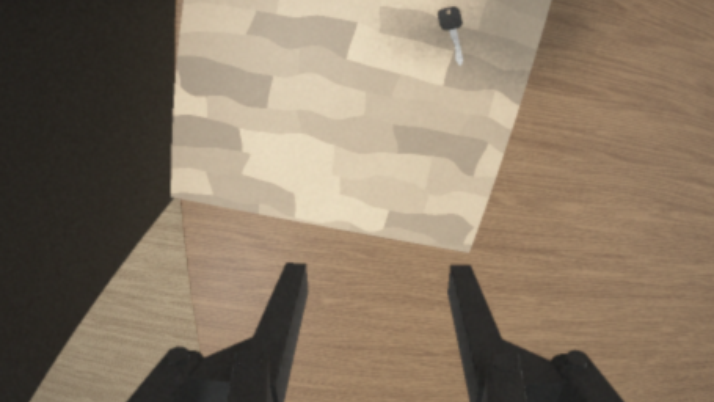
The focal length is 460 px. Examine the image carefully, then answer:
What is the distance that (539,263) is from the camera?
462 mm

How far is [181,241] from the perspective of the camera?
159.7 centimetres

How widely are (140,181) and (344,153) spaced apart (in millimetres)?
650

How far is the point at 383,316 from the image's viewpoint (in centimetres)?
50.0

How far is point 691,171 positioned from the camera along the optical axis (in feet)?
1.327

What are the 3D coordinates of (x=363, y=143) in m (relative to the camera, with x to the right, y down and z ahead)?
(0.005, -0.051, 0.409)

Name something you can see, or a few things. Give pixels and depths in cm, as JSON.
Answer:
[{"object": "key", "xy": [452, 25], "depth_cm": 35.5}]

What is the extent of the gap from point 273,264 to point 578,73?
1.151 ft

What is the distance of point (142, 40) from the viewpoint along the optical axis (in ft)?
2.633

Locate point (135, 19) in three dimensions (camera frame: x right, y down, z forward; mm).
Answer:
(-417, -339, 759)

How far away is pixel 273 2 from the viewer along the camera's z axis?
0.355 m

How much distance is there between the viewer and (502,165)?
0.415 m

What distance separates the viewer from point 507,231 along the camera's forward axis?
44.6 cm

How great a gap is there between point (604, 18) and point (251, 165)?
34.7 cm
